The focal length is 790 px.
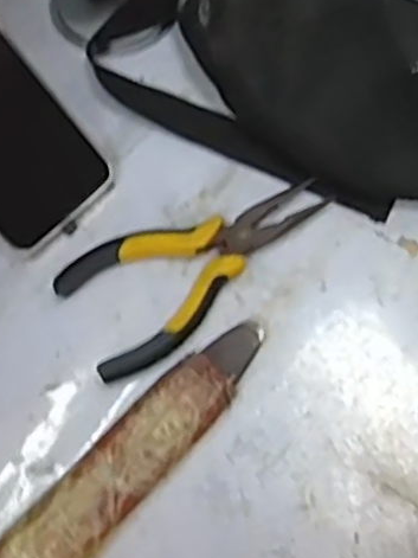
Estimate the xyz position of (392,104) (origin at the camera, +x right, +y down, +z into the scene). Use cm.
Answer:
(10.2, -9.7, 43.8)

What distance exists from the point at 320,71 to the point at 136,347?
18.2cm

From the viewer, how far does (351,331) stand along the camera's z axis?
429 millimetres

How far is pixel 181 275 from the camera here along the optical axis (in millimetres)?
446

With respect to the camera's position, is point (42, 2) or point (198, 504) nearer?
point (198, 504)

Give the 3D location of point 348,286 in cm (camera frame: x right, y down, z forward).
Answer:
(7.7, 0.4, 43.7)

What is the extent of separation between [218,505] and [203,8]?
0.272 meters

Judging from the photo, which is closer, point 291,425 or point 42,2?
point 291,425

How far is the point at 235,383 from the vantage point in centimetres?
41.0

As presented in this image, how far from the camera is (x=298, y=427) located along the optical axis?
1.370 ft

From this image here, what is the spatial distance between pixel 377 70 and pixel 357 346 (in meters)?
0.152

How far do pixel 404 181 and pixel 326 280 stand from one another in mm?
72

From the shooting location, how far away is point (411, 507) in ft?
1.323

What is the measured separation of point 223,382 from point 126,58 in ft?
0.695

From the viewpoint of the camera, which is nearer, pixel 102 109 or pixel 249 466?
pixel 249 466

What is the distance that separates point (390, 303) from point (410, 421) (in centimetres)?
6.4

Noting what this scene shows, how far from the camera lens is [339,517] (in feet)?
1.323

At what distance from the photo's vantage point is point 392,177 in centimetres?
44.7

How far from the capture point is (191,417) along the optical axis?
1.319ft

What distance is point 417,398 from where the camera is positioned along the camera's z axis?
1.375 ft

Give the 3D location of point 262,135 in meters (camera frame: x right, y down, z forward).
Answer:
(0.030, -0.082, 0.451)
